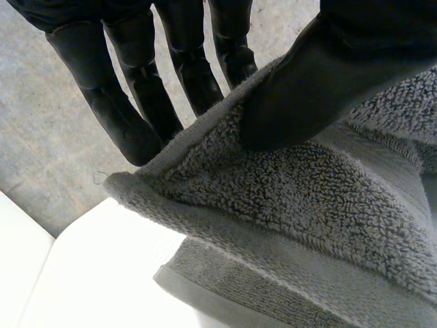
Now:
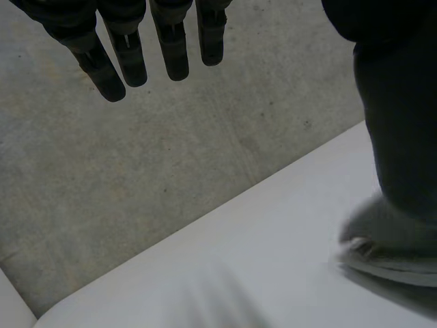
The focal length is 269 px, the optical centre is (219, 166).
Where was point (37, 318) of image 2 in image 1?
[54, 237]
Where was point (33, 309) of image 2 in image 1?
[49, 231]
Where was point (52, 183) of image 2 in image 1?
[38, 113]
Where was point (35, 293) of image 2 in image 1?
[48, 217]
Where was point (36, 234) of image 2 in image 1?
[35, 165]
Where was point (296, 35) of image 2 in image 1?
out of view
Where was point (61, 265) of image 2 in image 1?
[66, 192]
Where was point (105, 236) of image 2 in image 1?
[103, 162]
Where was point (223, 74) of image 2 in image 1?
out of view
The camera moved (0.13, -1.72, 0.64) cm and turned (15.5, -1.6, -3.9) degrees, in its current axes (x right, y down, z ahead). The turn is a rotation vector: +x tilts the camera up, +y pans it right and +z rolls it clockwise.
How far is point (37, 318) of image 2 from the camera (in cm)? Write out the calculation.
Match in image 1: (54, 237)
Lens distortion: small
With the camera's turn undone = (54, 237) rotated by (-15.5, 1.6, 3.9) degrees = (39, 308)
Disparity in y = 308 - 318 = -10 px
Pixels from centre = 308 - 166 = 142 px
Depth = (focal length * move down - pixels from centre * move ahead) / disparity = (269 * (-1.72) - 142 * 0.64) / (-10) = (-462.68 - 90.88) / (-10) = -553.56 / (-10) = 55.4 cm
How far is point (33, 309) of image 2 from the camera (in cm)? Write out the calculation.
Match in image 1: (49, 231)
Lens distortion: small
With the camera's turn undone = (49, 231) rotated by (-15.5, 1.6, 3.9) degrees = (36, 300)
Disparity in y = 300 - 309 = -9 px, too small to triangulate
Depth by eye ≈ 55.9 cm
